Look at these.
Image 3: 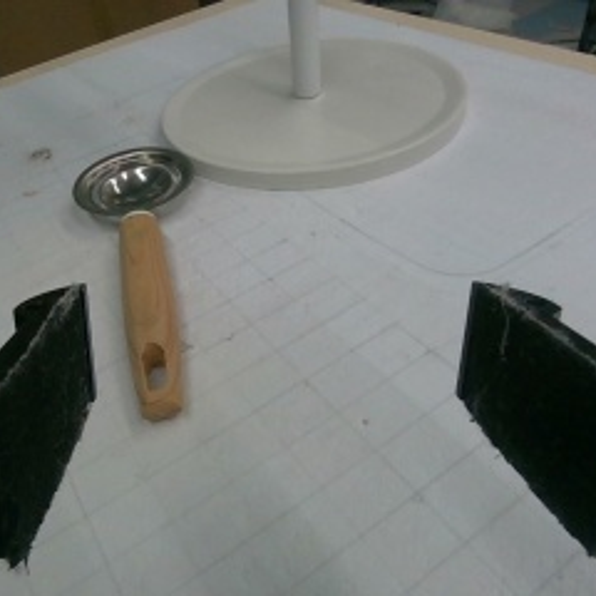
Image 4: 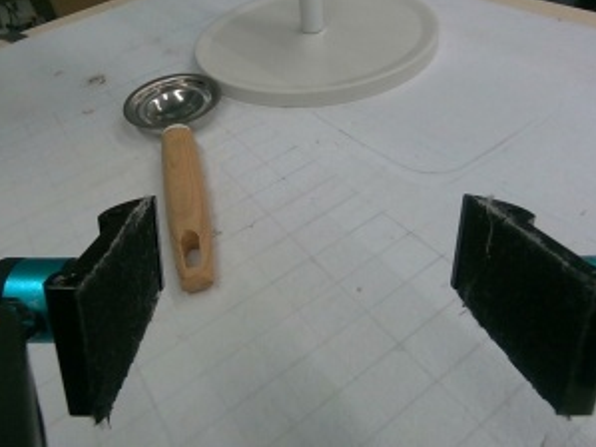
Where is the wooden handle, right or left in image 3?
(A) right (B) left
B
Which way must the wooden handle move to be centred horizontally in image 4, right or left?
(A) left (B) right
B
